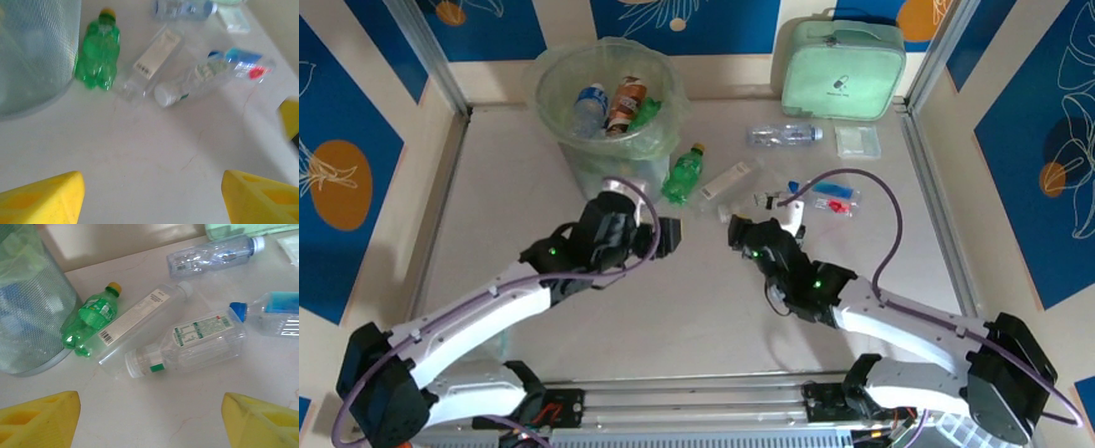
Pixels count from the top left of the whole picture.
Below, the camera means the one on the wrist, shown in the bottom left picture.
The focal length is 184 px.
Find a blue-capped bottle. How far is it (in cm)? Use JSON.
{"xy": [276, 315], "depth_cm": 23.4}
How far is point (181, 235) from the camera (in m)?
0.498
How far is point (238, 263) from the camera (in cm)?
36.7
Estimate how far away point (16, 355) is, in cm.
29.5
